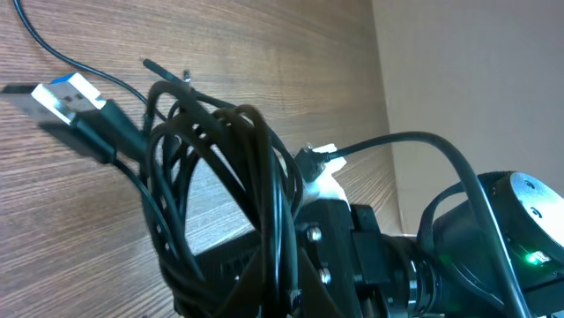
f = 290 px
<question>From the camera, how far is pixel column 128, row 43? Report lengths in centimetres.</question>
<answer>24.5 centimetres</answer>
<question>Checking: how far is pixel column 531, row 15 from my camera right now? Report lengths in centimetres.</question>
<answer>59.4 centimetres</answer>
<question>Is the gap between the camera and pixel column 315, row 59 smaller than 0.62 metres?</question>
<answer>Yep</answer>
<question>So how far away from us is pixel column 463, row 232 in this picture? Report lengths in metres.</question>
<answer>0.157 metres</answer>
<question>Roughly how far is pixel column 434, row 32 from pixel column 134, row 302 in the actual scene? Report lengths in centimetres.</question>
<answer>80.6 centimetres</answer>
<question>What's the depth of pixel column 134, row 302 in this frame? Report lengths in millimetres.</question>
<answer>236 millimetres</answer>
